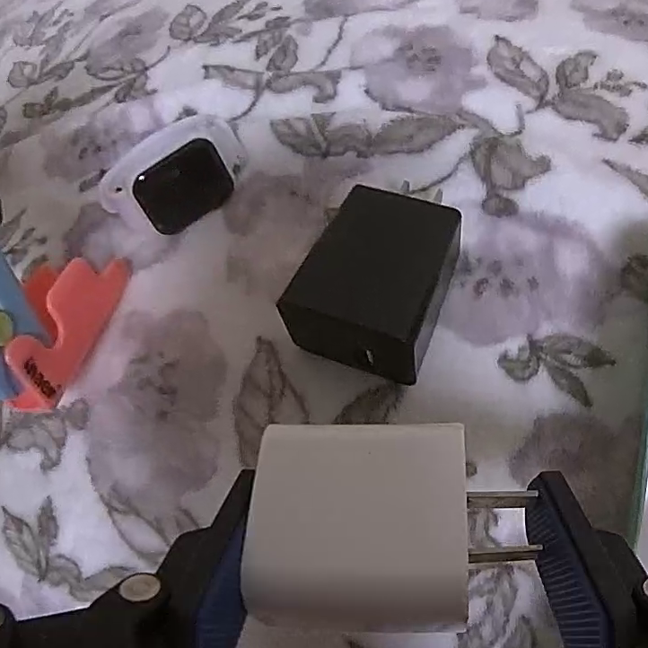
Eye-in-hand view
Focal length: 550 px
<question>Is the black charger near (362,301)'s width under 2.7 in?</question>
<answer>Yes.</answer>
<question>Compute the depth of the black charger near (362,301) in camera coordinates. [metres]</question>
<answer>About 0.152 m.</answer>
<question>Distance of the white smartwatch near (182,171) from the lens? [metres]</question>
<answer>About 0.191 m.</answer>
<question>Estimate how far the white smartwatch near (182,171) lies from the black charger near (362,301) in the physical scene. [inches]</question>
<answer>About 3.8 in.</answer>
